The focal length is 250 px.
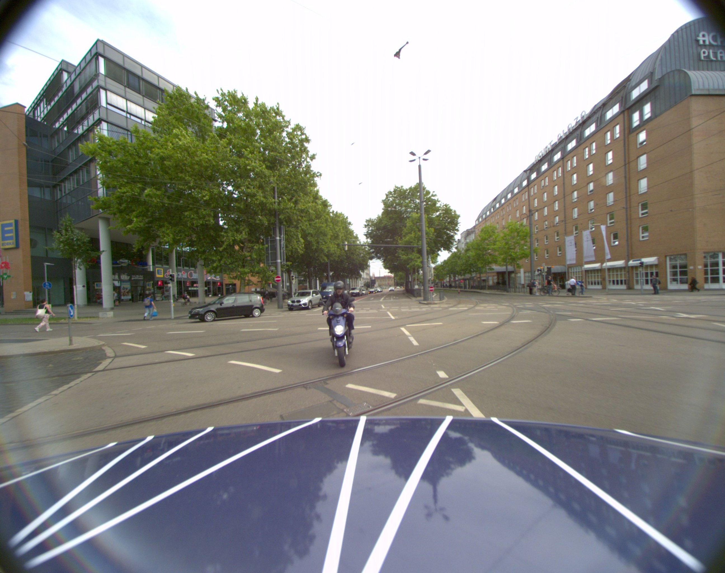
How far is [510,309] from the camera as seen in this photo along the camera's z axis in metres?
15.7

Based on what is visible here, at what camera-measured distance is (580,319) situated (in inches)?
421

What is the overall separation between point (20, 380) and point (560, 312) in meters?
19.5

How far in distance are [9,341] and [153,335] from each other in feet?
19.9

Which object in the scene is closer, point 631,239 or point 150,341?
point 150,341

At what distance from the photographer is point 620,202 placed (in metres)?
33.0

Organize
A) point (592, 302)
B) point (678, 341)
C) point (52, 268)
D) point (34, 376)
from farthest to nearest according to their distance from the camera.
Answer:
point (52, 268) > point (592, 302) > point (678, 341) > point (34, 376)

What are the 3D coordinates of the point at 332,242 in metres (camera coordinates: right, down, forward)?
(-4.96, -7.28, 40.01)

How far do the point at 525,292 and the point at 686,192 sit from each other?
16992 millimetres

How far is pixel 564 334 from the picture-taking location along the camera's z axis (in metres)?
7.90

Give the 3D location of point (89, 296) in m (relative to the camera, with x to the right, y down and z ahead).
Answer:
(-33.47, 0.95, 31.02)

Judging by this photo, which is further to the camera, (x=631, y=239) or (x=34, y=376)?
(x=631, y=239)

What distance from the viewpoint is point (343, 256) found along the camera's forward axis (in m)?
52.2

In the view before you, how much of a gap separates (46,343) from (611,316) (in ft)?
75.0

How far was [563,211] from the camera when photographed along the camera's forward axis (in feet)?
146

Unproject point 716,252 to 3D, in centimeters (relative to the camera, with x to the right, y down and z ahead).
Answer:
(3472, -366, 2507)

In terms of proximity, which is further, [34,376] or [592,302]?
[592,302]

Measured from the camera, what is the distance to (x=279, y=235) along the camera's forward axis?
23.7 m

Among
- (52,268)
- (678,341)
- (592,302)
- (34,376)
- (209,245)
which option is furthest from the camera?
(52,268)

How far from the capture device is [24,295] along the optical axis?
28271 millimetres

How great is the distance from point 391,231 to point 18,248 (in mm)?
46473

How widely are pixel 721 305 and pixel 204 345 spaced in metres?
25.0

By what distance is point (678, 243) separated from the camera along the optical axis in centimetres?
2650
